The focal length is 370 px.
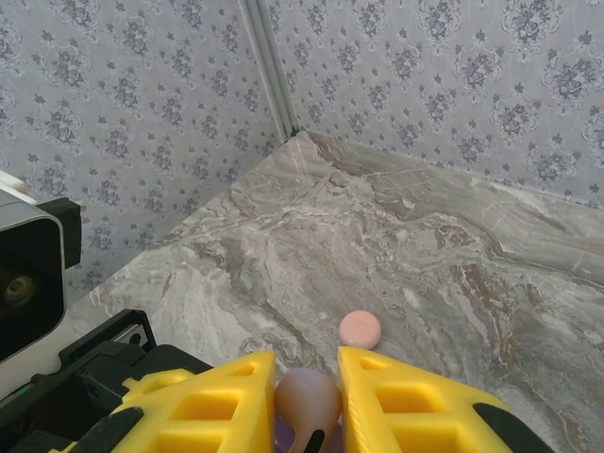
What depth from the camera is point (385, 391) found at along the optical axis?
0.070 meters

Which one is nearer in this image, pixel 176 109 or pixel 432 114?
pixel 432 114

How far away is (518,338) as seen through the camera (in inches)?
15.69

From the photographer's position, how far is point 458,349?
0.404 metres

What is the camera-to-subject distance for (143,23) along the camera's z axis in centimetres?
59.5

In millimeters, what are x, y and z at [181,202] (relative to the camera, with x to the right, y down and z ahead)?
(-252, -51, 762)

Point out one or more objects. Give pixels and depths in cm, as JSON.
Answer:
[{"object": "pink disc", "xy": [360, 328], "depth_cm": 43.0}]

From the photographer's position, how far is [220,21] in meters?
0.687

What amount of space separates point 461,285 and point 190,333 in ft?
1.196

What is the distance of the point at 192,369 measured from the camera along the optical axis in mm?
127

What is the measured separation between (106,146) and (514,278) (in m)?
0.649

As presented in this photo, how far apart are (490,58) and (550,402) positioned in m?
0.421

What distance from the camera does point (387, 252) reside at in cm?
52.8

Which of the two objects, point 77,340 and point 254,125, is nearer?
point 77,340

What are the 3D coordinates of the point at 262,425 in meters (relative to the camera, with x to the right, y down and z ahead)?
(-0.007, 0.035, 0.065)

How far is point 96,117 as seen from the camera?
23.37 inches

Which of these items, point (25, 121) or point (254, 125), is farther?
point (254, 125)

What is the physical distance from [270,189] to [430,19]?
0.380 metres
